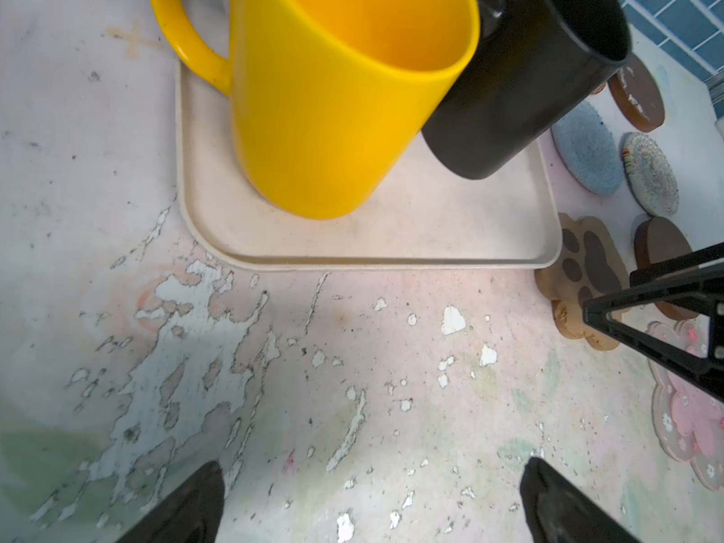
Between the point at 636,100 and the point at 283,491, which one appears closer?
the point at 283,491

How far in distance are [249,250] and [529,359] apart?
206 mm

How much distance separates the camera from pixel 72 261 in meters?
0.135

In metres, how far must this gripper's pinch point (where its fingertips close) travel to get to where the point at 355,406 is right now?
0.073

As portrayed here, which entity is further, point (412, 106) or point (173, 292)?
point (173, 292)

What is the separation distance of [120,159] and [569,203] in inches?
13.65

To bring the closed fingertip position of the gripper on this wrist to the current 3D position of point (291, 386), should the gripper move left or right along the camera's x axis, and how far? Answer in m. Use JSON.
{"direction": "left", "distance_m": 0.038}

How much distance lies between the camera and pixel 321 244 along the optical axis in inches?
7.01

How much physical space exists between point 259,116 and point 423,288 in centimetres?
13.0

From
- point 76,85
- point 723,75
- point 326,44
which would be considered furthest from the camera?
point 723,75

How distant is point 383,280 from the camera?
189mm

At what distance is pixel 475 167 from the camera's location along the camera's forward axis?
228 mm

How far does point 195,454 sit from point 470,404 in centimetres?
15.5

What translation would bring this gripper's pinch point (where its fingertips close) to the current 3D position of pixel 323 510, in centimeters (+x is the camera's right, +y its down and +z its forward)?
(-2.1, 5.1, 5.2)

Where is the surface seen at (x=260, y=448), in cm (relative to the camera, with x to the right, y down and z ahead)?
(-4.8, 7.8, 14.0)

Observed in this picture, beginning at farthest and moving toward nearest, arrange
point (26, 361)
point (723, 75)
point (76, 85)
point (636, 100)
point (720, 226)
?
1. point (723, 75)
2. point (720, 226)
3. point (636, 100)
4. point (76, 85)
5. point (26, 361)

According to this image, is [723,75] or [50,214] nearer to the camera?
[50,214]

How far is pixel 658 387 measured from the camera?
10.73 inches

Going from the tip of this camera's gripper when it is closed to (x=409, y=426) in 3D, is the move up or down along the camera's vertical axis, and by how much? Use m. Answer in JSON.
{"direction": "down", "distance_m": 0.026}

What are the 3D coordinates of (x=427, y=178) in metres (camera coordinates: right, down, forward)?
(0.048, -0.062, 0.224)

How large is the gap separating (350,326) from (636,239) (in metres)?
0.344

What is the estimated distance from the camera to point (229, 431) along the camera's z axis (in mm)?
137

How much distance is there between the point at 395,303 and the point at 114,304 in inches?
5.48

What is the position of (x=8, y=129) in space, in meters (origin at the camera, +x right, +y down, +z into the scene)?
(-0.151, -0.057, 0.141)

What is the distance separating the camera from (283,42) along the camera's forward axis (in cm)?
9.0

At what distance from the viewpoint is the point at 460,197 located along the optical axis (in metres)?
0.232

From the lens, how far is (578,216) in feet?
0.969
